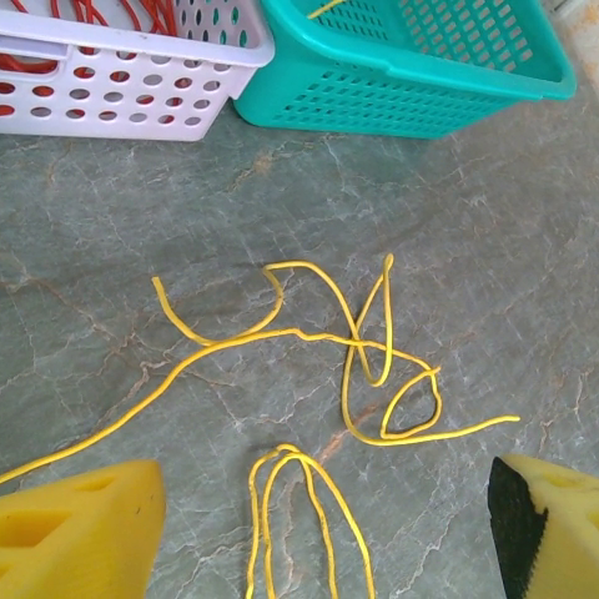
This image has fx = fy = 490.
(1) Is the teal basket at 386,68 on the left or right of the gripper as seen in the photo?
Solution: Right for the teal basket at 386,68.
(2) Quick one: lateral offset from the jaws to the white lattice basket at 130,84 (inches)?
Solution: Around 3.5 in to the left.
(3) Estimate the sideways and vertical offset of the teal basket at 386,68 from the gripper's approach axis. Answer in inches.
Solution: The gripper should go 1.2 in to the right and 2.8 in up.
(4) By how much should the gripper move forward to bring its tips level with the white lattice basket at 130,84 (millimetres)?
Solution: That'd be 174 mm.
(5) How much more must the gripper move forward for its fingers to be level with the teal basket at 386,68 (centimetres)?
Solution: That'd be 19.7 cm.
